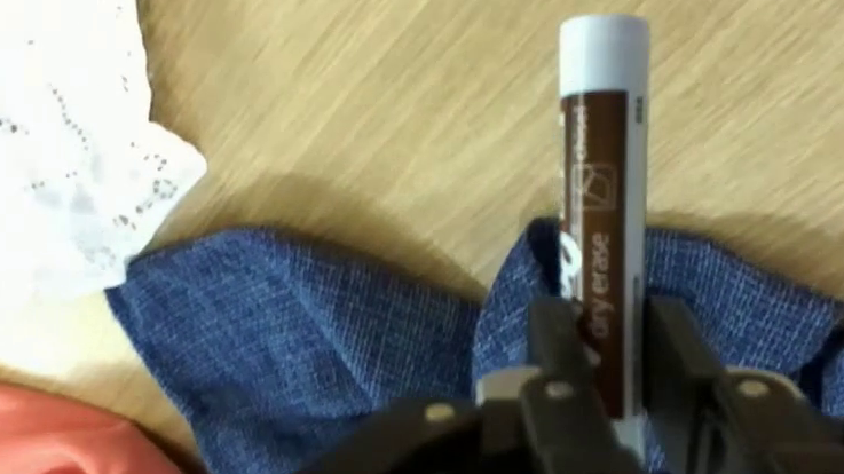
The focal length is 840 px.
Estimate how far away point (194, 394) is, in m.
0.422
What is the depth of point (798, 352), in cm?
29.2
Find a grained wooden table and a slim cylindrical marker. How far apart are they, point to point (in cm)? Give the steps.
Grained wooden table: at (376, 20), depth: about 30.0 cm
Slim cylindrical marker: at (601, 179), depth: about 15.9 cm
Difference in the image plane: about 9.0 cm
Depth difference = 30.0 - 15.9 = 14.1 cm
Distance = sqrt(difference in the image plane^2 + depth difference^2) = sqrt(9.0^2 + 14.1^2) = 16.7 cm
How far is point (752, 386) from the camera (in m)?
0.128
